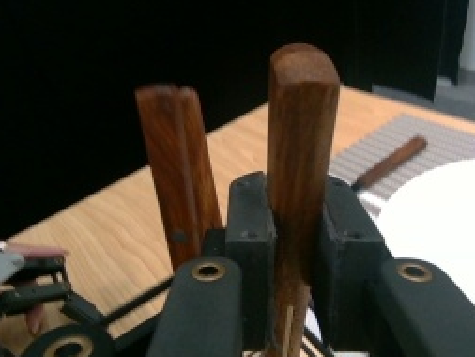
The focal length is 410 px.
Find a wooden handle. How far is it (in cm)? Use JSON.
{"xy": [169, 111], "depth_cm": 15.7}
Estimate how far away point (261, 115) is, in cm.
60.2
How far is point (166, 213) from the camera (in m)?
0.17
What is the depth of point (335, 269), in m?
0.08
